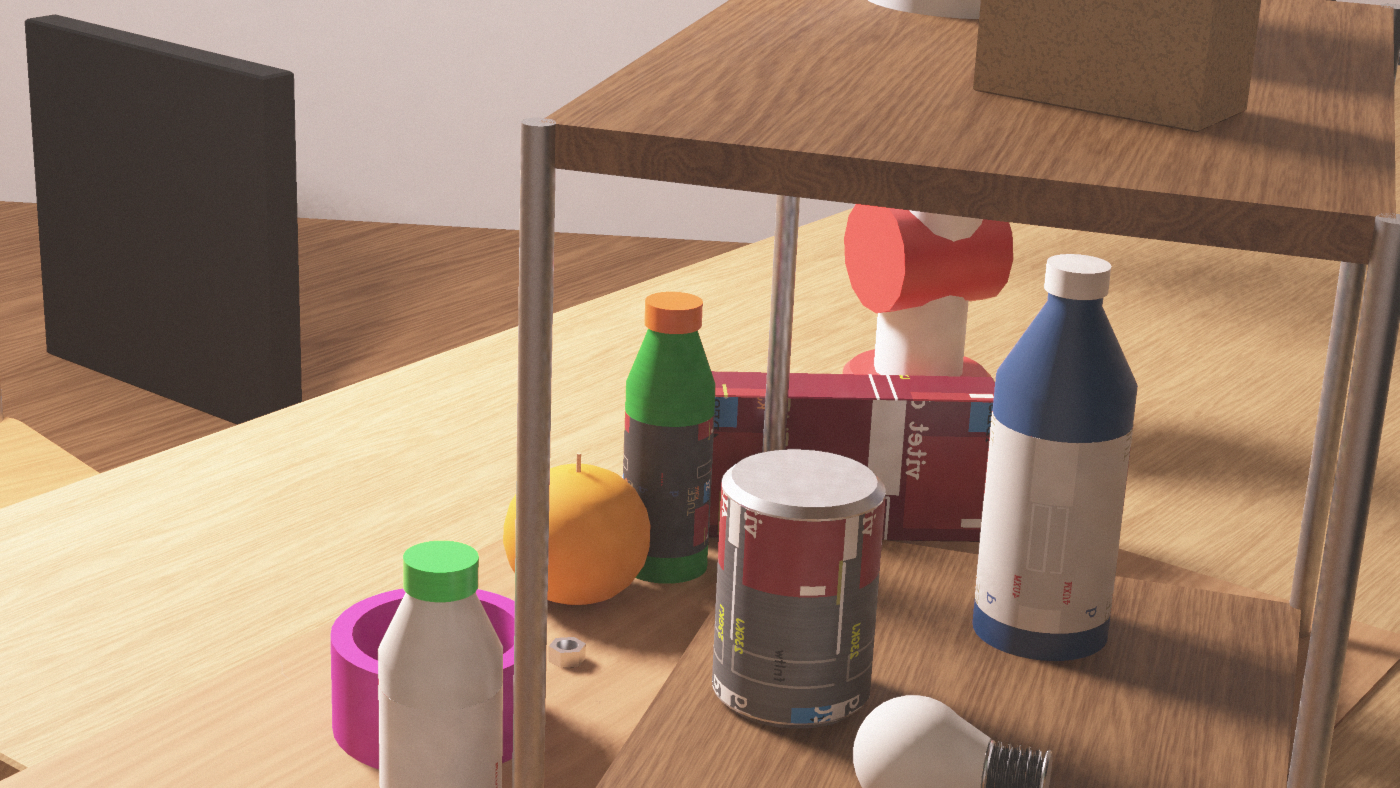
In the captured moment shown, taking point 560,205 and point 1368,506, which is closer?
point 1368,506

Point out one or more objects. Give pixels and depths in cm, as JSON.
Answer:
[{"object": "can", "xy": [797, 587], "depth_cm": 97.9}]

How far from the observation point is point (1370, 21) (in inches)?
39.46

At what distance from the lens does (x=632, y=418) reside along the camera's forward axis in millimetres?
1157

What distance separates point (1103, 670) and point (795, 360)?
49.1 centimetres

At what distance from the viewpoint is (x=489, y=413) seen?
1.405 meters

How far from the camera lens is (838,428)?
47.92 inches

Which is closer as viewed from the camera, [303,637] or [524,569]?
[524,569]

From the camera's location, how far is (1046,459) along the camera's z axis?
1.045 m

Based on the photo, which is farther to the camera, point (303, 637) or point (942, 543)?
point (942, 543)

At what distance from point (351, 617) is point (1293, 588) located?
483 mm

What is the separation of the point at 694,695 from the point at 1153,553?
33.9cm

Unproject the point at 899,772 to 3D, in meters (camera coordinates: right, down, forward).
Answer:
(0.082, 0.156, 0.915)

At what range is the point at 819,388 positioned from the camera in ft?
4.013

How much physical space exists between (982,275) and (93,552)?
1.812 ft

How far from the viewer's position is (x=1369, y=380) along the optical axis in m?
0.708

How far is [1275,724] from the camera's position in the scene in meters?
1.031

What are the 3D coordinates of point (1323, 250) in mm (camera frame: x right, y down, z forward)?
(198, -46, 705)
